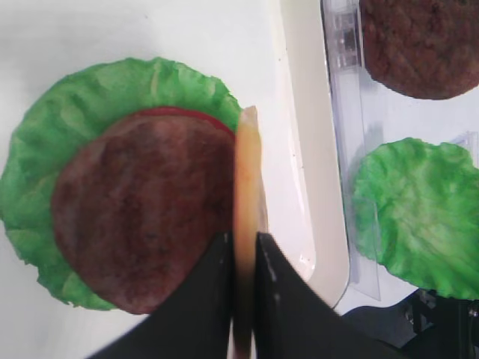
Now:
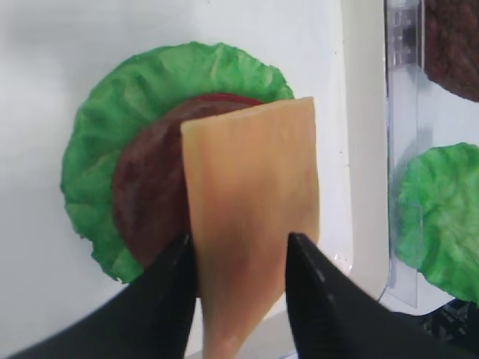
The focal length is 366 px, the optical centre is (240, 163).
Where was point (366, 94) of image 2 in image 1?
[312, 98]
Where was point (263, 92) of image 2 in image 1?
[206, 102]
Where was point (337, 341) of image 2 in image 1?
on the gripper
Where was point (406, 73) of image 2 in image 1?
[351, 75]
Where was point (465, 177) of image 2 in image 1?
[413, 170]
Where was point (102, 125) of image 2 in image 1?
[38, 147]
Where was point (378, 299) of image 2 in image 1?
[341, 295]
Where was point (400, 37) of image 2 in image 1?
[342, 40]
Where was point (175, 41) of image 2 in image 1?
[114, 57]
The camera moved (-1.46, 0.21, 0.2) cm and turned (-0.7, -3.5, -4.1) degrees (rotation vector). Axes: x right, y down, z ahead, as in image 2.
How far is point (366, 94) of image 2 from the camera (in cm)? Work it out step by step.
Same point in image 1: (312, 98)
Lens distortion: small
With the camera's turn undone = (312, 98) rotated by (0.7, 3.5, 4.1) degrees = (340, 99)
Disparity in x = 340 - 366 = -26 px
Pixels from centre = 340 - 240 = 100 px
Depth = (focal length * move right - pixels from centre * move ahead) / disparity = (366 * (-1.46) - 100 * 0.2) / (-26) = (-534.36 - 20) / (-26) = -554.36 / (-26) = 21.3 cm
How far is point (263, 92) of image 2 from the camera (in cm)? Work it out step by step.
Same point in image 1: (206, 102)
Lens distortion: small
With the camera's turn undone = (206, 102) rotated by (0.7, 3.5, 4.1) degrees = (233, 96)
Disparity in x = 233 - 263 = -30 px
Pixels from centre = 233 - 240 = -7 px
Depth = (focal length * move right - pixels from centre * move ahead) / disparity = (366 * (-1.46) - (-7) * 0.2) / (-30) = (-534.36 - (-1.4)) / (-30) = -532.96 / (-30) = 17.8 cm
